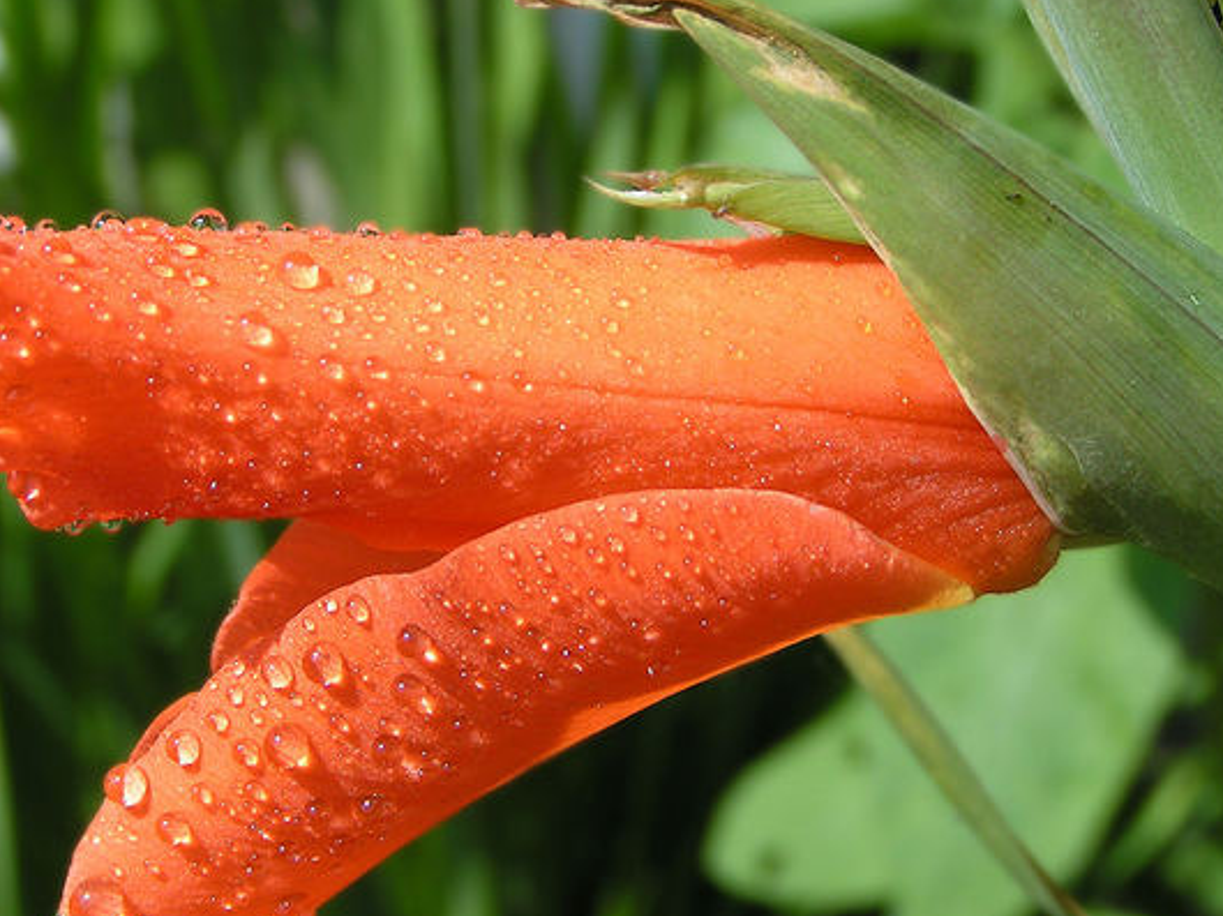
**Question:** How far does the orange flower tube at (434, 522) sit from the flower petal at (444, 377), in cm?
**Answer:** 1.1

**Question:** How much distance separates the camera from the orange flower tube, in cm?
**Answer:** 14.3

